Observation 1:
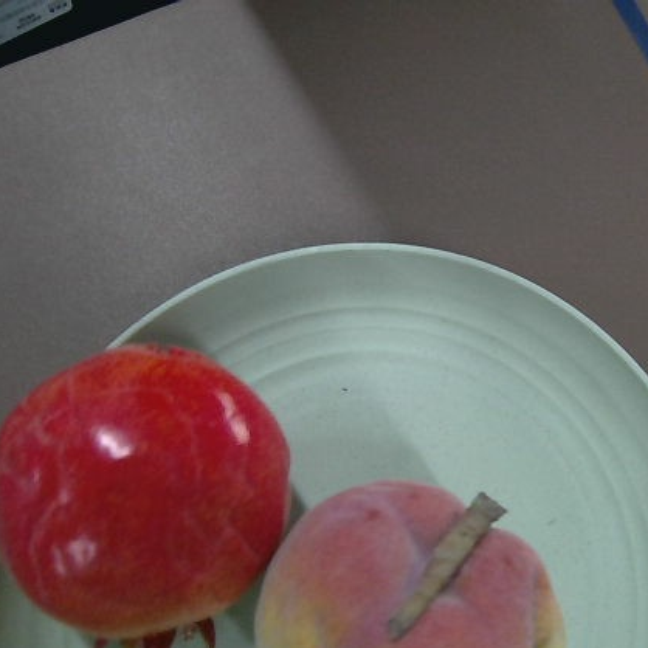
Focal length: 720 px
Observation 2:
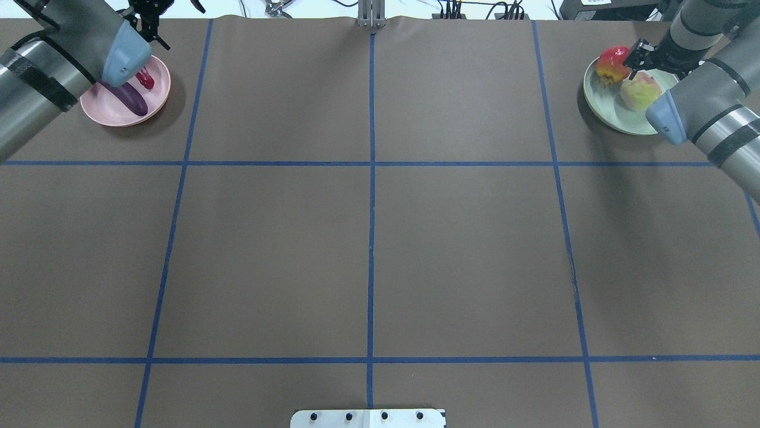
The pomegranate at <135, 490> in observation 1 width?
Width-wise, the pomegranate at <135, 490> in observation 1 comes in at 7.5 centimeters.
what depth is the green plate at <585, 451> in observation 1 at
The camera is separated from the green plate at <585, 451> in observation 1 by 25.6 centimeters.
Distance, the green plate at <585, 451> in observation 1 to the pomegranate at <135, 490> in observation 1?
As the crow flies, the green plate at <585, 451> in observation 1 to the pomegranate at <135, 490> in observation 1 is 15.4 centimeters.
